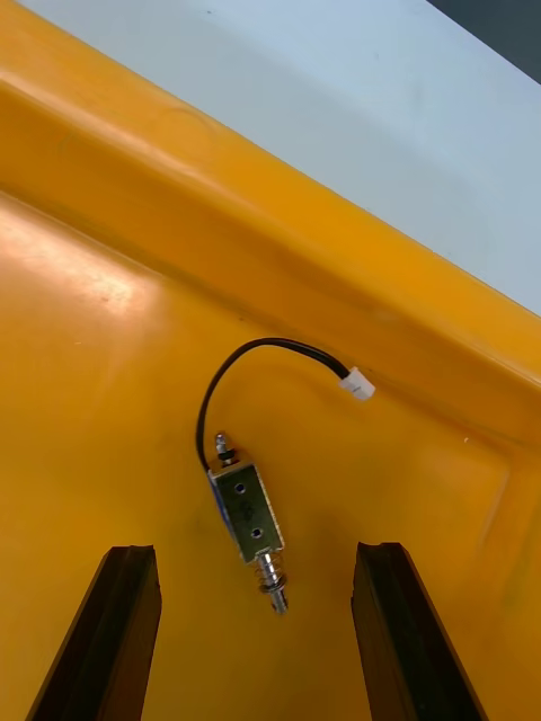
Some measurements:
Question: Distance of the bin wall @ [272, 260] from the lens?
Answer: 98 millimetres.

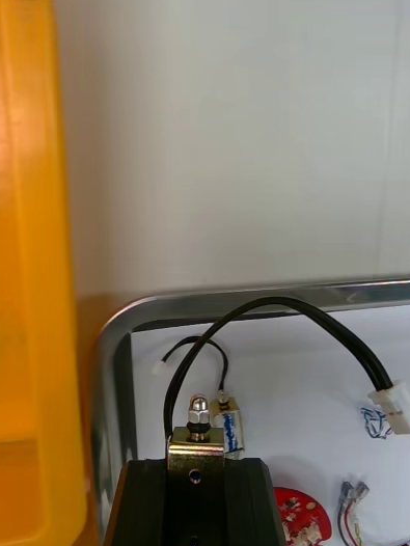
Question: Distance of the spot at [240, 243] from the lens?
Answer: 231 millimetres.

